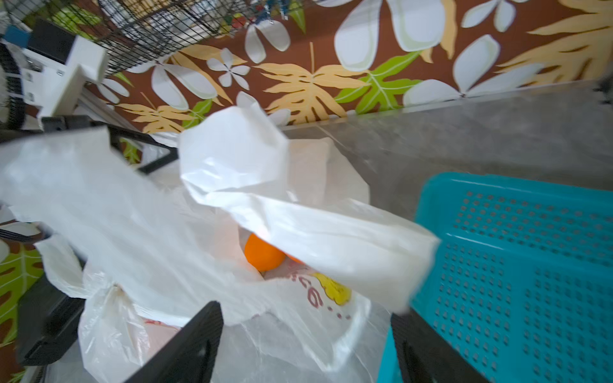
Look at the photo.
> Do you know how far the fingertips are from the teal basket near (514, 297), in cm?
33.0 cm
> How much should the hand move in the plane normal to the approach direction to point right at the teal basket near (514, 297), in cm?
26.5 cm to the right / 14.8 cm down
